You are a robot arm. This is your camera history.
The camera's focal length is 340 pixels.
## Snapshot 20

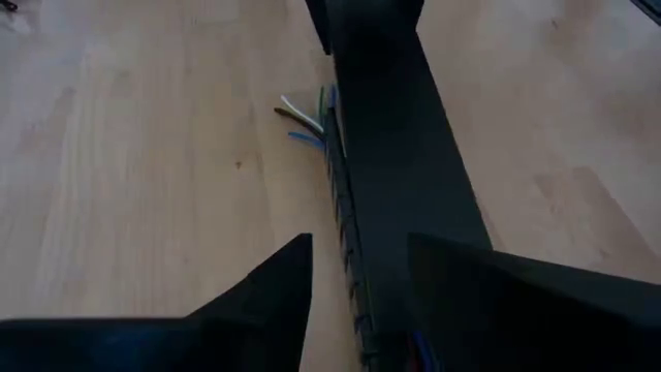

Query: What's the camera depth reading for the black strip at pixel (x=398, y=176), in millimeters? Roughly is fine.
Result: 150 millimetres
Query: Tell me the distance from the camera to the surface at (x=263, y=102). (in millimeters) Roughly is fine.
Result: 245 millimetres
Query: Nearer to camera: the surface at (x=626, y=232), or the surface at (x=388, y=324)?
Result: the surface at (x=388, y=324)
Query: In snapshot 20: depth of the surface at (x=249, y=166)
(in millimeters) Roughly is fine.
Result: 216 millimetres
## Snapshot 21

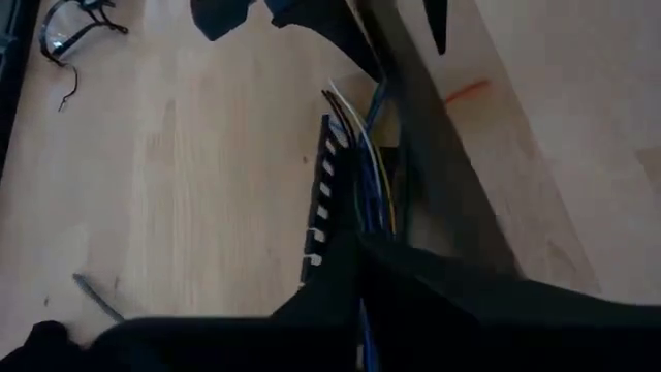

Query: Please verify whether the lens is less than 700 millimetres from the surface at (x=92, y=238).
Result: yes
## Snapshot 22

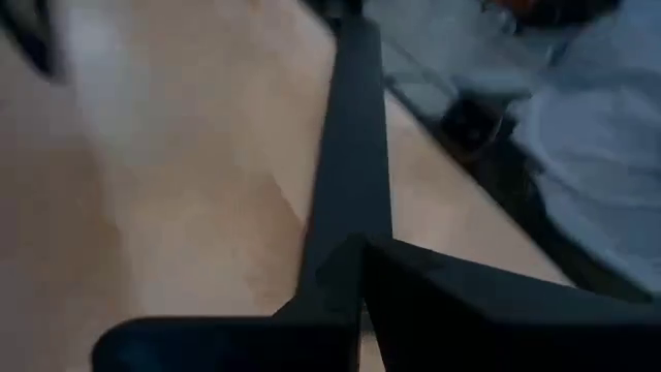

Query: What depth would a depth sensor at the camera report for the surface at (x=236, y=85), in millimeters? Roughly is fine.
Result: 265 millimetres
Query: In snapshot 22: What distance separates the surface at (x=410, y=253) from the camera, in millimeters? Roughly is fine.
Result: 82 millimetres
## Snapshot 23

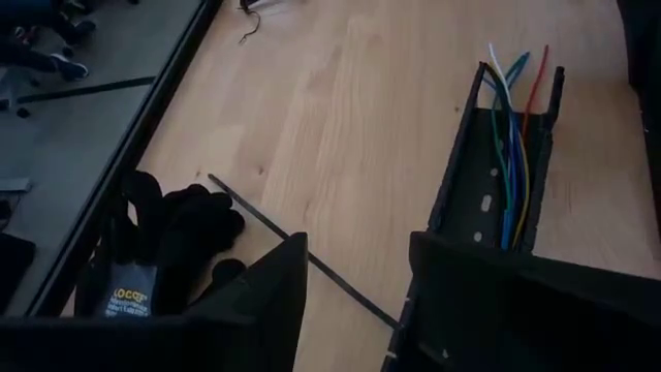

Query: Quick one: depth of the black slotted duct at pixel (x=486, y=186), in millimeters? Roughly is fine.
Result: 230 millimetres
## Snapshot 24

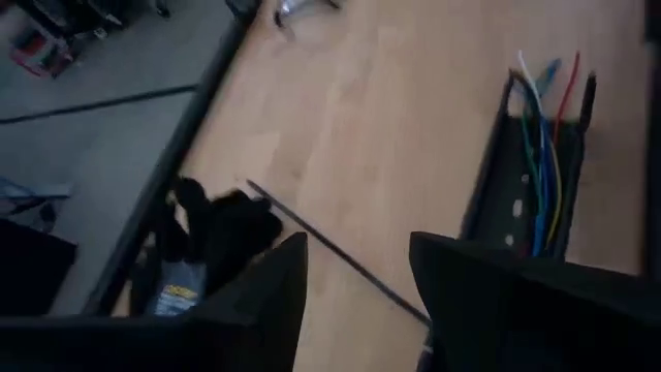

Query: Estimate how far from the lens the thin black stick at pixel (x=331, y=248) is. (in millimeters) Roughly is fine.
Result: 269 millimetres
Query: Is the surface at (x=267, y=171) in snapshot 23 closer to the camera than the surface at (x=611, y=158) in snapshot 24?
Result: no
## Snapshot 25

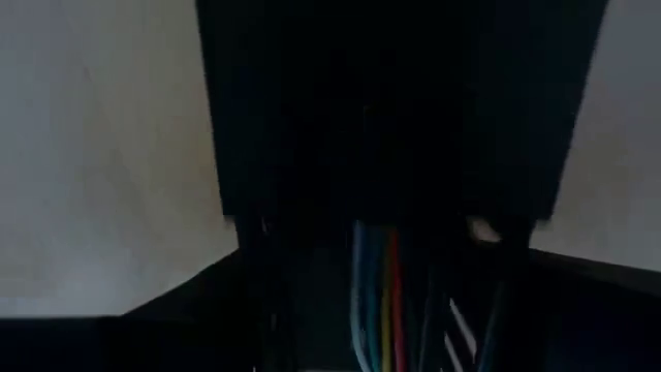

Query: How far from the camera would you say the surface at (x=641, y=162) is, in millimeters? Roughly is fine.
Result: 97 millimetres
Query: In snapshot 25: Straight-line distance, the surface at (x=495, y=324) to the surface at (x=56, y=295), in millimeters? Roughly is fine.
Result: 148 millimetres
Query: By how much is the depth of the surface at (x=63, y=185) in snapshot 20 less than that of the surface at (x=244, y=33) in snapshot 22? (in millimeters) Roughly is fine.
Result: 121 millimetres
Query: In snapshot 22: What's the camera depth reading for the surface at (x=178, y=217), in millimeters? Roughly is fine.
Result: 170 millimetres
